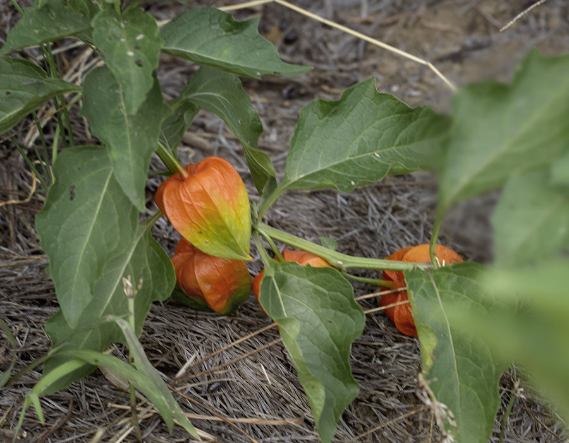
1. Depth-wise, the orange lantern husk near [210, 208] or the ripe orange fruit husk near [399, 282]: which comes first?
the orange lantern husk
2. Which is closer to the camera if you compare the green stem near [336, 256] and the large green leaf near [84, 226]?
the large green leaf
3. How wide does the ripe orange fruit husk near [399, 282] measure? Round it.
4 cm
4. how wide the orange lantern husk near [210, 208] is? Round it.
5 cm
